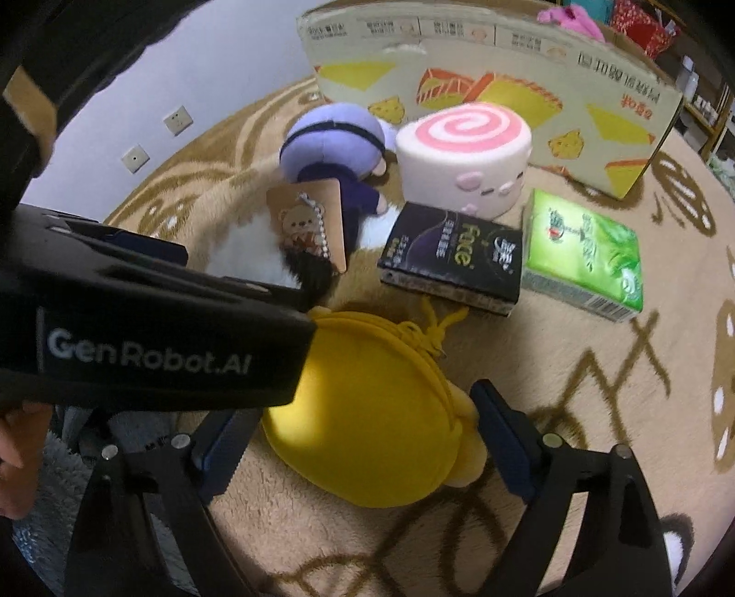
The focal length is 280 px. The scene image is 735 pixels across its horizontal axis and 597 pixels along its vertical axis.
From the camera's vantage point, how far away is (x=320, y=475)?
90mm

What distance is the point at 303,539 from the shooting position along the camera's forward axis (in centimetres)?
10.6

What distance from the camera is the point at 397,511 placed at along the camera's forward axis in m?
0.106

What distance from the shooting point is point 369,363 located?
0.091m

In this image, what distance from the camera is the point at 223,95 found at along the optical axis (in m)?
0.706

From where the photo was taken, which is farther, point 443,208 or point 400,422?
point 443,208

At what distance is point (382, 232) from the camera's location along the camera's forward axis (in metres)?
0.159

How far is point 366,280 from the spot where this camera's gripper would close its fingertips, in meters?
0.053

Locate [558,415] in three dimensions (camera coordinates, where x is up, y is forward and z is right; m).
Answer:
(-0.055, 0.109, 0.095)

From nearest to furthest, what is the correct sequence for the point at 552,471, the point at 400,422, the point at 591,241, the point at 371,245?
the point at 552,471
the point at 400,422
the point at 591,241
the point at 371,245

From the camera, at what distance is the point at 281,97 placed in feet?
0.875

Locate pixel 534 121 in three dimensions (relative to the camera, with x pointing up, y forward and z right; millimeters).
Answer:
(115, 127, 105)

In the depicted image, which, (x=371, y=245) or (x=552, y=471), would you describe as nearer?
(x=552, y=471)

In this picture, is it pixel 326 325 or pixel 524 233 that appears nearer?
pixel 326 325

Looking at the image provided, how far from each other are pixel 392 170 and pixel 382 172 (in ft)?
0.057

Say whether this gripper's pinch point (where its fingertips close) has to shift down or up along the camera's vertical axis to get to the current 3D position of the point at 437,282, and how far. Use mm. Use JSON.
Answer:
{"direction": "up", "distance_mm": 46}

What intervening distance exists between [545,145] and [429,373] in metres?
0.170

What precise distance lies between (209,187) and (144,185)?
0.469 feet

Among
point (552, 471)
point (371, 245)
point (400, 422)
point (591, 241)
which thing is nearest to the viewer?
point (552, 471)

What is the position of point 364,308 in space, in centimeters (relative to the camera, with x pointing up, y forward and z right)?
(-0.2, 14.3, -0.1)

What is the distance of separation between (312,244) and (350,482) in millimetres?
113

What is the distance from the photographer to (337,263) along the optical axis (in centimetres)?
14.9

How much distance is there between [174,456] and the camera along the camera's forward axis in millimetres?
58

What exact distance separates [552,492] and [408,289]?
10.5cm

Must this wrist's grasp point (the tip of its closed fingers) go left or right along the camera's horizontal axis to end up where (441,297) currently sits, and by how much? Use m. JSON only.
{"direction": "right", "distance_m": 0.034}

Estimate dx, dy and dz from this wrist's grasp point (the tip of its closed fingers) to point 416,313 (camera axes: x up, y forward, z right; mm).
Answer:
(32, 8, 23)

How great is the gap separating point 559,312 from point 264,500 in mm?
187
